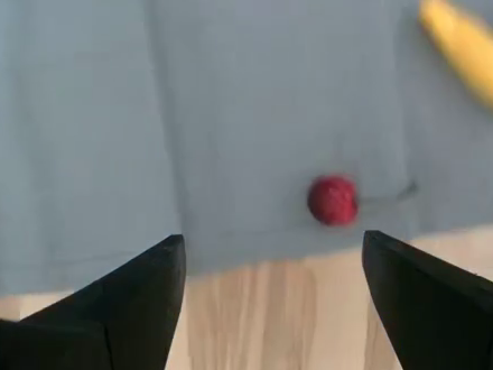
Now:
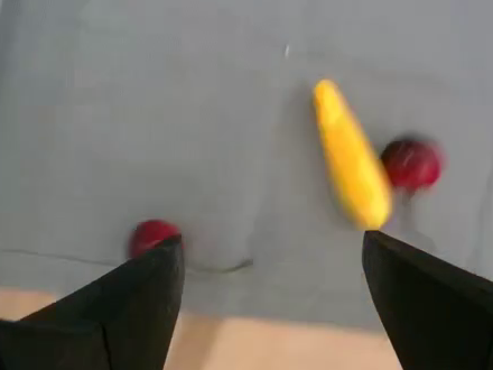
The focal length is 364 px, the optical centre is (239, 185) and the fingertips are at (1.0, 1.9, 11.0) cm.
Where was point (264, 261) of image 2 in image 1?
[429, 178]
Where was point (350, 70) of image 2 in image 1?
out of view
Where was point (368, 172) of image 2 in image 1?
out of view
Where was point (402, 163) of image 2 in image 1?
out of view
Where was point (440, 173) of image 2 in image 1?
out of view
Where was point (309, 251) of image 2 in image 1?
[470, 156]
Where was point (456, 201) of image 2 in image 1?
out of view
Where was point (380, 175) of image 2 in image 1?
out of view
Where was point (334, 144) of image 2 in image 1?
[459, 52]
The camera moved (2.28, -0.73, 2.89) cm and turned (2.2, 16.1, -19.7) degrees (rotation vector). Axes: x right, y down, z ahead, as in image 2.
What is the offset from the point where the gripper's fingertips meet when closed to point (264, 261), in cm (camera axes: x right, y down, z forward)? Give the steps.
In image 1: (429, 178)
Lens distortion: small
With the camera's turn undone = (429, 178) rotated by (-2.2, -16.1, 19.7) degrees = (305, 234)
Parallax in x = 305 - 264 = 41 px
Pixels from centre = 305 - 239 = 66 px
Depth = (focal length * move right - pixels from centre * move ahead) / parallax = (364 * 2.28 - 66 * 2.89) / 41 = (829.92 - 190.74) / 41 = 639.18 / 41 = 15.6 cm
Right of the camera = (x - centre x) * depth / focal length = (264 - 239) * 15.6 / 364 = 1.1 cm
Down from the camera = (y - centre y) * depth / focal length = (261 - 185) * 15.6 / 364 = 3.3 cm
Offset = (right, down, depth) - fingertips = (1.1, 3.3, 15.6) - (1.0, 1.9, 11.0) = (0.1, 1.4, 4.6) cm
Would closing now pinch that exact spot? no
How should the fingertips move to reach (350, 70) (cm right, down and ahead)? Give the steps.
In image 1: out of view, so can't triangulate
Depth ≈ 15.9 cm
Right of the camera = (x - centre x) * depth / focal length = (350 - 239) * 15.9 / 364 = 4.8 cm
Down from the camera = (y - centre y) * depth / focal length = (70 - 185) * 15.9 / 364 = -5.0 cm
Offset = (right, down, depth) - fingertips = (4.8, -5.0, 15.9) - (1.0, 1.9, 11.0) = (3.8, -6.9, 4.9) cm
Would closing now pinch that exact spot? no
